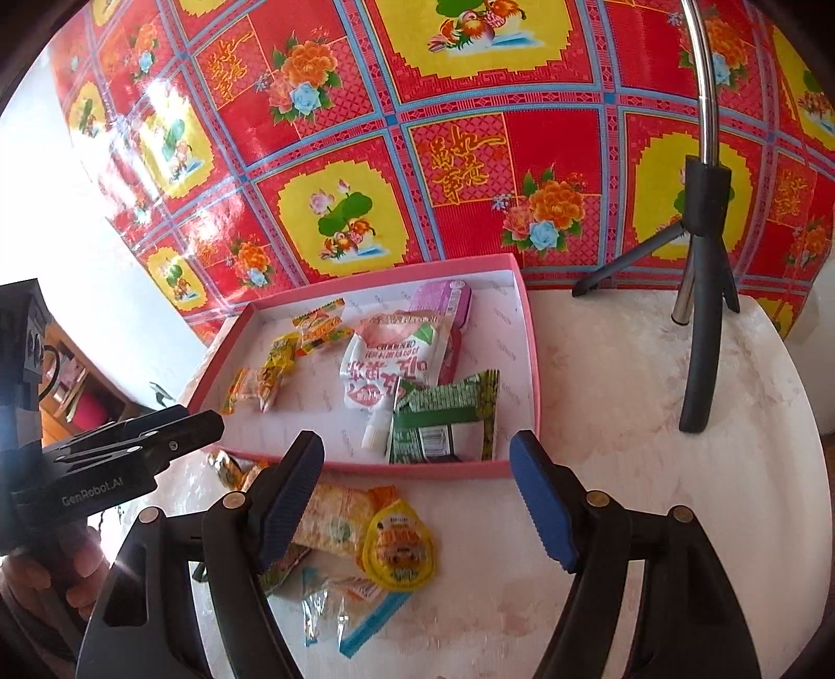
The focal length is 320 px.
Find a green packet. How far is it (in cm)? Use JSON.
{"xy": [448, 423], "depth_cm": 15.5}
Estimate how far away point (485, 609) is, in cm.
11.5
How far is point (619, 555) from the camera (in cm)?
4.9
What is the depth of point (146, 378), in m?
0.767
